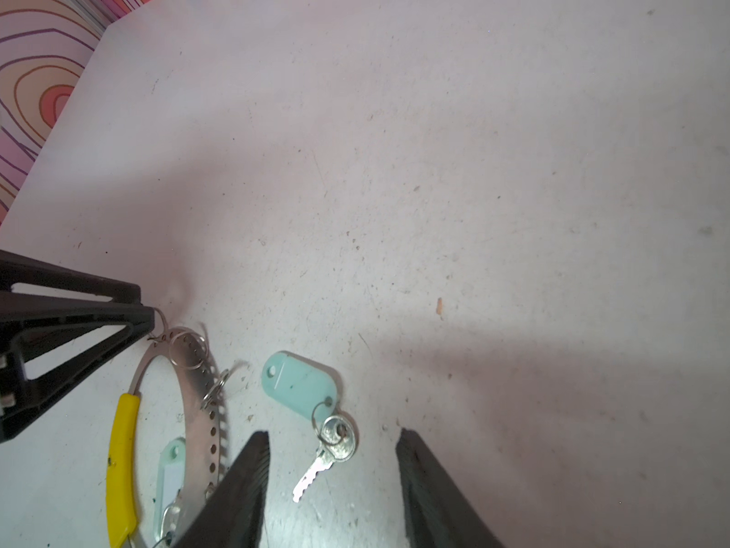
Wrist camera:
From the camera, how far is the loose key located at (338,444), in cm? Number only.
14.0

If you measured straight from the loose key located at (338,444) to the point at (665,175) with a ruler, what would you get, in cm? Number only.
16.6

Compute the depth of the point at (665,175) in camera coordinates. (in cm) Number only.
13.2

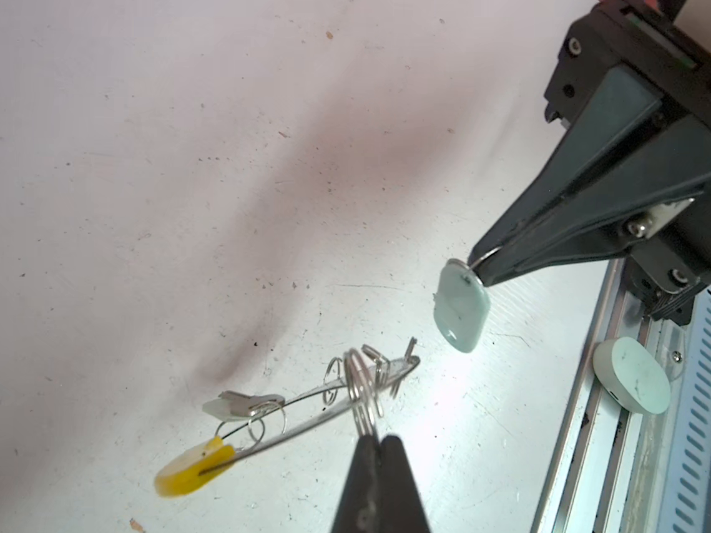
From the camera, how far is the pale tag located at (241,405), in cm? Number only.
26.1

If you measured straight from the point at (48,128) to the pale tag located at (241,405) with a ruler, what would you get, in cm? Number only.
21.3

Compute the depth of the point at (48,128) in camera coordinates. (in cm) Number only.
28.3

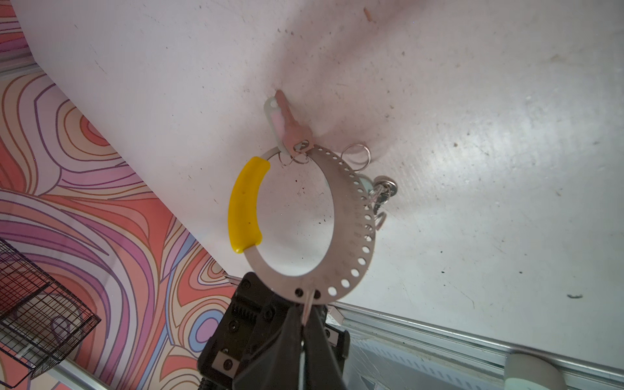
From the camera, how far is the pale-tagged silver key located at (291,123), in cm? Number only.
19.5

If you measured straight from the point at (169,35) to the pale-tagged silver key located at (291,123) with a ruler, what would you get, in cm? Number only.
15.4

Compute the depth of the point at (42,166) in camera coordinates. (in cm) Number only.
53.1

